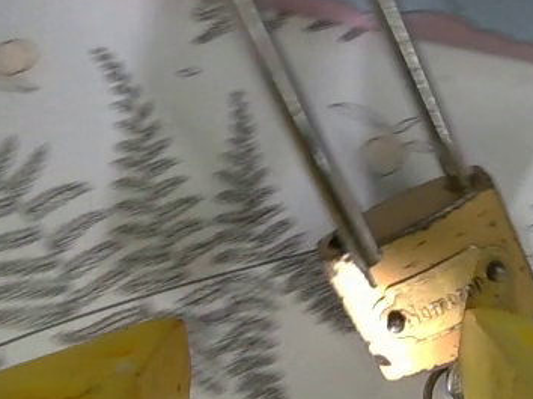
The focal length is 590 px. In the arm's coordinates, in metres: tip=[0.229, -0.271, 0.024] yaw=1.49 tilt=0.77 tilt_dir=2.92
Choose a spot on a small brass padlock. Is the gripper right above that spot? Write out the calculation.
Small brass padlock: pixel (429, 271)
Spot straight below the gripper: (316, 341)
Error right in the image ≈ 0.016 m
Error up in the image ≈ 0.010 m
Image right, in the arm's axes = (cos(yaw), sin(yaw)) = (cos(1.49), sin(1.49)) = (0.081, 0.997)
Image up, in the arm's axes = (-sin(yaw), cos(yaw)) = (-0.997, 0.081)
Move = error right · image right + error up · image up = 0.016 · (0.081, 0.997) + 0.010 · (-0.997, 0.081) = (-0.009, 0.017) m
New position = tip + move = (0.229, -0.271) + (-0.009, 0.017) = (0.220, -0.254) m
Length of the move = √((-0.009)² + 0.017²) = 0.019 m
Lined up (within 0.02 m)? 0.019 < 0.02, so yes
